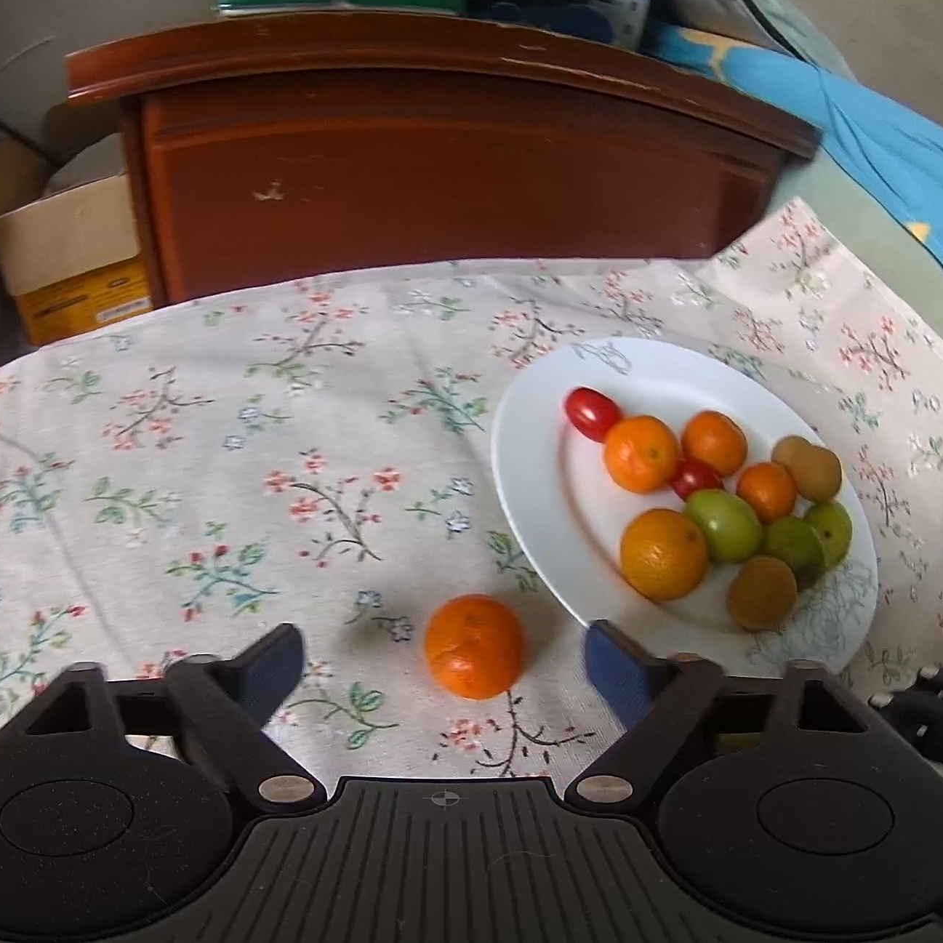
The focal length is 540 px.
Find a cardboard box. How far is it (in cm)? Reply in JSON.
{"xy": [67, 251], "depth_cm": 30.1}
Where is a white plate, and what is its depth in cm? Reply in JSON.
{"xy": [564, 507], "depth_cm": 21.1}
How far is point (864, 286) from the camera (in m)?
0.281
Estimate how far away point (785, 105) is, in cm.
29.3
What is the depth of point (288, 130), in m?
0.212
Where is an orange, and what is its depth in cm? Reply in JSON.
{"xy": [475, 645], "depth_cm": 15.7}
